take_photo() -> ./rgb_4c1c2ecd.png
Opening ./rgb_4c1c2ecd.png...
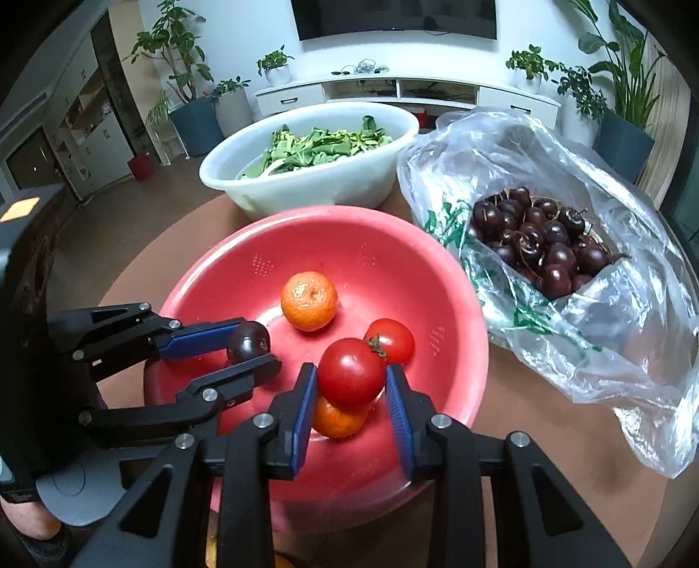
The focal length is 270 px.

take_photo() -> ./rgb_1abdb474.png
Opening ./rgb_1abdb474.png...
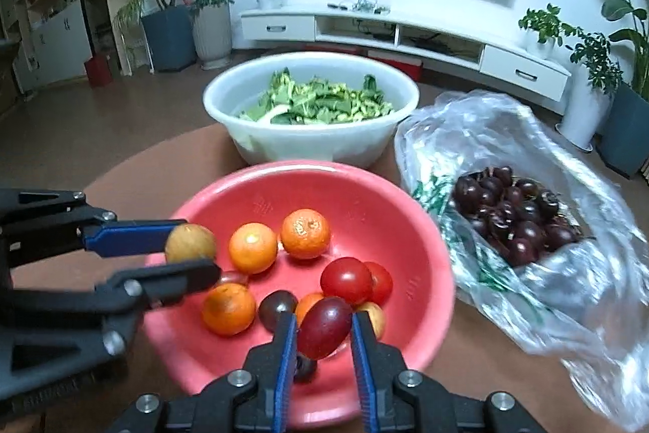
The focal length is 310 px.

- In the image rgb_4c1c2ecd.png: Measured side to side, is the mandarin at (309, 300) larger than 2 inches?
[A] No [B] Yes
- [A]
